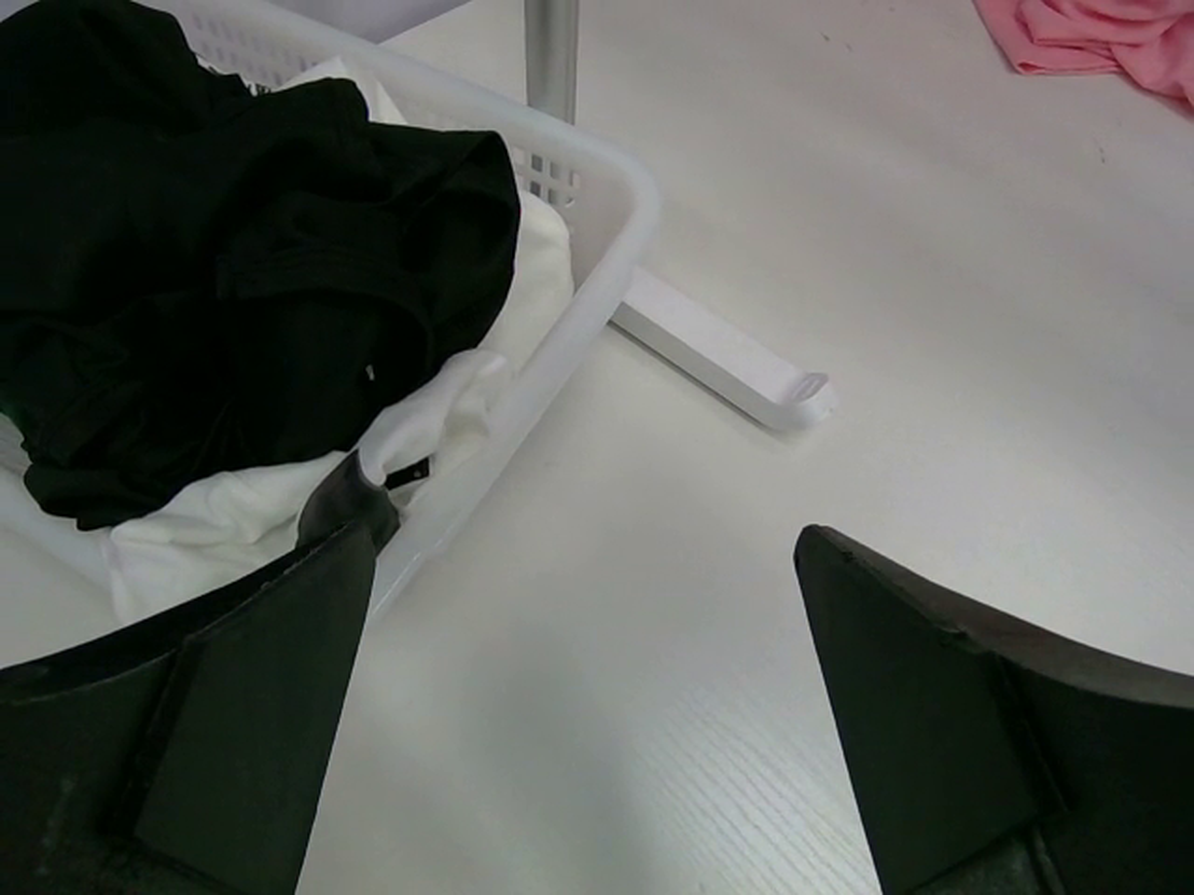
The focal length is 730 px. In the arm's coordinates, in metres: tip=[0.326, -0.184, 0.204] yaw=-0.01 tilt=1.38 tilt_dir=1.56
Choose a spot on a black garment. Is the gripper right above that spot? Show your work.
Black garment: pixel (237, 271)
Where the gripper would land: (593, 714)
Gap right in the picture ~ -0.113 m
Gap up in the picture ~ 0.104 m
Picture right, in the arm's axes = (cos(yaw), sin(yaw)) = (cos(-0.01), sin(-0.01)) = (1.000, -0.010)
Picture up, in the arm's axes = (-sin(yaw), cos(yaw)) = (0.010, 1.000)
Move = gap right * picture right + gap up * picture up = -0.113 * (1.000, -0.010) + 0.104 * (0.010, 1.000) = (-0.112, 0.105) m
Target = tip + move = (0.326, -0.184) + (-0.112, 0.105) = (0.214, -0.079) m
Length of the move = sqrt((-0.112)**2 + 0.105**2) = 0.154 m
Lined up (within 0.02 m)? 0.154 >= 0.02, so no
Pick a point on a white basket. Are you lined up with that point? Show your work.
White basket: pixel (607, 196)
Where the gripper would land: (593, 714)
Gap right in the picture ~ 0.004 m
Gap up in the picture ~ 0.210 m
Picture right, in the arm's axes = (cos(yaw), sin(yaw)) = (cos(-0.01), sin(-0.01)) = (1.000, -0.010)
Picture up, in the arm's axes = (-sin(yaw), cos(yaw)) = (0.010, 1.000)
Move = gap right * picture right + gap up * picture up = 0.004 * (1.000, -0.010) + 0.210 * (0.010, 1.000) = (0.006, 0.210) m
Target = tip + move = (0.326, -0.184) + (0.006, 0.210) = (0.332, 0.026) m
Length of the move = sqrt(0.006**2 + 0.210**2) = 0.210 m
Lined up (within 0.02 m)? 0.210 >= 0.02, so no
